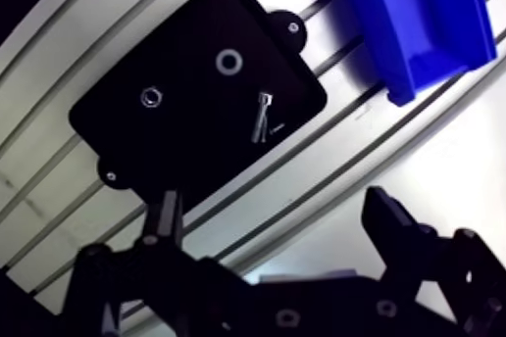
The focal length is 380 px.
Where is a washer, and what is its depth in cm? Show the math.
Location: (229, 61)
Edges: (216, 62), (242, 62)
Span in the image = 242 - 216 = 26 px
Physical span: about 2.3 cm
Depth = focal length * physical span / span in the image = 380 * 2.3 / 26 = 33.6 cm
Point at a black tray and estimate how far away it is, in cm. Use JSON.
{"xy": [186, 150], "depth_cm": 35.3}
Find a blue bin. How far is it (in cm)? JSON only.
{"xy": [413, 19], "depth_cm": 31.2}
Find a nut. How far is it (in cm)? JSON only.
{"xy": [150, 96], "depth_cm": 33.3}
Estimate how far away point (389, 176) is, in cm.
36.8
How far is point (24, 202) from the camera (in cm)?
38.7
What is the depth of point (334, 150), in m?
0.36
